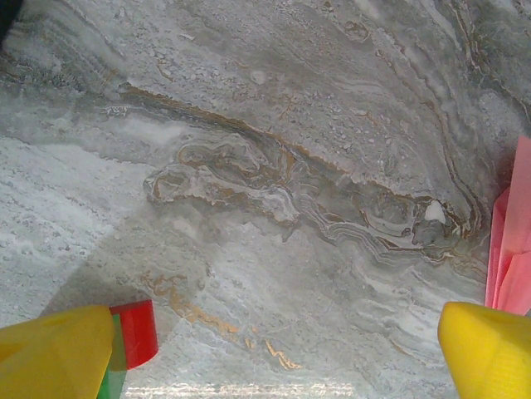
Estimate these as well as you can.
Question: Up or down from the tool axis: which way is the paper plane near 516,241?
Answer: In the gripper frame, pointing straight at the paper plane near 516,241 requires the gripper to move down.

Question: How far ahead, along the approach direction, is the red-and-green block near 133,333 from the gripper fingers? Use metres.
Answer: About 0.06 metres, forward only.

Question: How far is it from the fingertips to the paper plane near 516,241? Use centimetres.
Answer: The fingertips are 30 centimetres from the paper plane near 516,241.

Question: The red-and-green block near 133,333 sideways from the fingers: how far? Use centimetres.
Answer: Maybe 8 centimetres left.

